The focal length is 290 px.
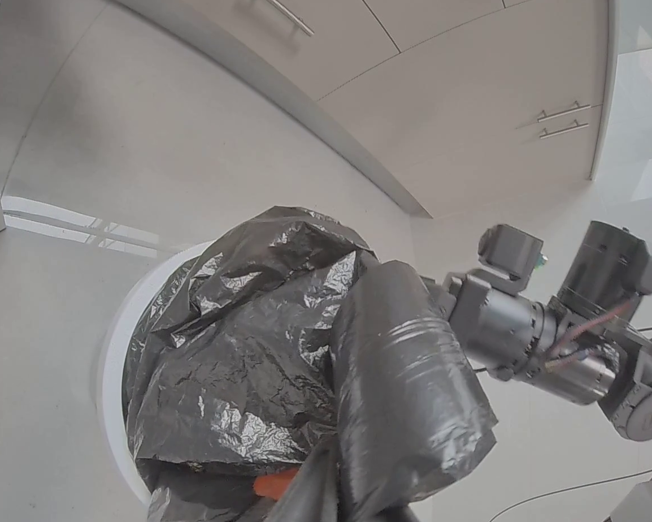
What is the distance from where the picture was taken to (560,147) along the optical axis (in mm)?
720

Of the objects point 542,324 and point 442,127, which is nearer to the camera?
point 542,324

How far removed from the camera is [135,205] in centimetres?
39.8

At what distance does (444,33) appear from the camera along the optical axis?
475mm

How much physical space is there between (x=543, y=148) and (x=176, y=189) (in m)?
0.97

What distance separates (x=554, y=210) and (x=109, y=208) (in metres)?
1.26

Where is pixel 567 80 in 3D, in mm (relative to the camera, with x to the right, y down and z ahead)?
(552, -440, 502)

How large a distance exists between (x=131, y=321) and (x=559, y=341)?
0.29 m

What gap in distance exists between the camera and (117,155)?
386 mm

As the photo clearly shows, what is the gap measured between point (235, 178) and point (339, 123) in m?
0.35

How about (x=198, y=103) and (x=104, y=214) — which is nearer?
(x=104, y=214)

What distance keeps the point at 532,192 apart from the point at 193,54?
3.807 ft

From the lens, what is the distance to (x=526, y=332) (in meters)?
0.19

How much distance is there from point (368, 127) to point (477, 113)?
0.29 m

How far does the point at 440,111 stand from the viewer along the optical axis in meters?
0.68

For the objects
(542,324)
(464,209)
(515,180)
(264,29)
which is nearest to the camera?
(542,324)

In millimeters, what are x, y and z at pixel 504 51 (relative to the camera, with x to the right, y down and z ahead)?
(363, -449, 486)

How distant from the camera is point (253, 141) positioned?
2.089ft

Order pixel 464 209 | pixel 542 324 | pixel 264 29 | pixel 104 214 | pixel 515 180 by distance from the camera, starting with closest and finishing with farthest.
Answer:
1. pixel 542 324
2. pixel 104 214
3. pixel 264 29
4. pixel 515 180
5. pixel 464 209

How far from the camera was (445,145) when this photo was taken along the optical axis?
0.81 m

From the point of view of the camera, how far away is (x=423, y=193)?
1.07m

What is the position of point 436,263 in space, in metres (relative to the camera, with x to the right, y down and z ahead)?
(0.460, 0.004, 1.178)

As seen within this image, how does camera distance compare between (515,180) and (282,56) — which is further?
(515,180)
